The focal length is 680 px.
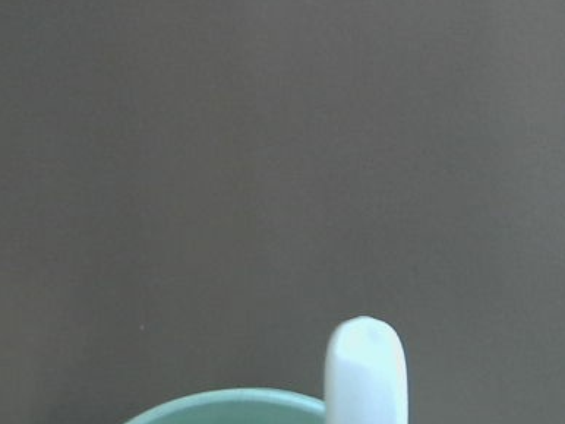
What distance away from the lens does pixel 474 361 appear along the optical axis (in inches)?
9.61

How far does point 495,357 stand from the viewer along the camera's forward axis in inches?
9.57

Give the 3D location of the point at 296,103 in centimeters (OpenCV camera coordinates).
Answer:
(0.5, -4.2, 25.6)

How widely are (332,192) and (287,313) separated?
4.9cm

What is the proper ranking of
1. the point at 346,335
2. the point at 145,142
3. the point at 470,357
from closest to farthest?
1. the point at 346,335
2. the point at 470,357
3. the point at 145,142

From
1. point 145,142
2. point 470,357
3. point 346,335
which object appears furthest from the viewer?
point 145,142

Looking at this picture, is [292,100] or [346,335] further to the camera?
[292,100]

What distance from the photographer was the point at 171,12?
0.27 metres

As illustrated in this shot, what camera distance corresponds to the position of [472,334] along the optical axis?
24.4 centimetres

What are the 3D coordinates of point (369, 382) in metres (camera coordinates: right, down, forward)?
(0.018, 0.035, 0.139)

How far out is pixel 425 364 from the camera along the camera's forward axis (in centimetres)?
24.7

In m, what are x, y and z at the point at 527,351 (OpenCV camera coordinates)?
(0.088, 0.050, 0.241)

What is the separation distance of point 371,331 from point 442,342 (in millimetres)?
112

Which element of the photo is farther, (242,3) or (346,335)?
(242,3)

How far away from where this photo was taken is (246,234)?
0.26m

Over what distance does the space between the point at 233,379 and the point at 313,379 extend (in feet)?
0.10

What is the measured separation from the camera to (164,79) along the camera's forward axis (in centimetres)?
26.5

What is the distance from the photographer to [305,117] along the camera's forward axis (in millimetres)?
256

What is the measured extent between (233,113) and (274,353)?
9.2 cm

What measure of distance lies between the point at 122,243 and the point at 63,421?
0.238 feet

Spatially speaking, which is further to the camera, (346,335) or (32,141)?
(32,141)

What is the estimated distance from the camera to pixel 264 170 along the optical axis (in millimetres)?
258

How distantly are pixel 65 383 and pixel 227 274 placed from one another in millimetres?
77
